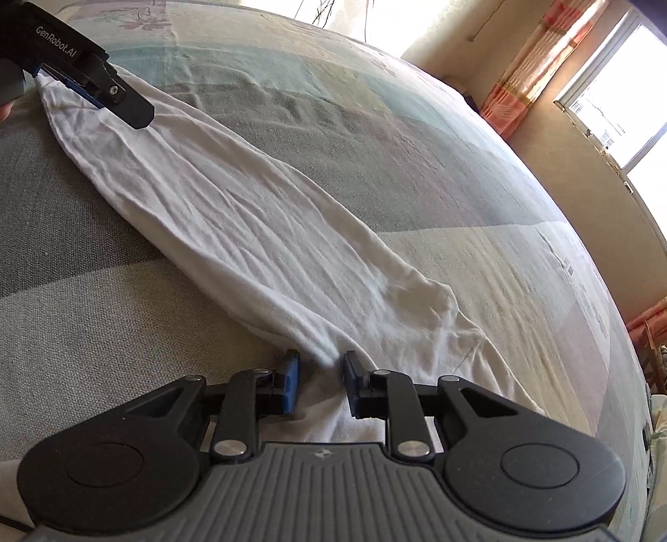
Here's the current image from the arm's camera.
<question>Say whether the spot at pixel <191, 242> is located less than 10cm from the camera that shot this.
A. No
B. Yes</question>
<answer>A</answer>
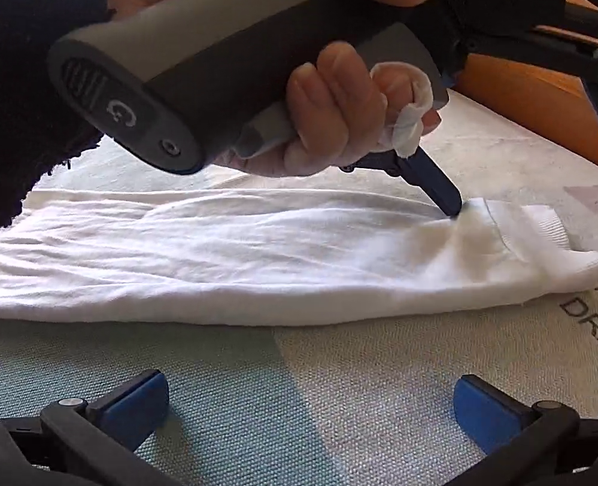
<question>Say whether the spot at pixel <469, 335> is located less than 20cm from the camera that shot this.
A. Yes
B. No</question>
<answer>A</answer>
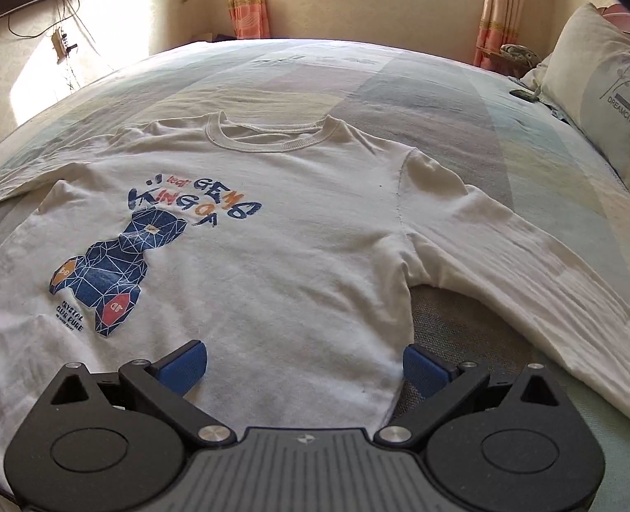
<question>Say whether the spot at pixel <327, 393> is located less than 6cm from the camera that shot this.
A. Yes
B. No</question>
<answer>B</answer>
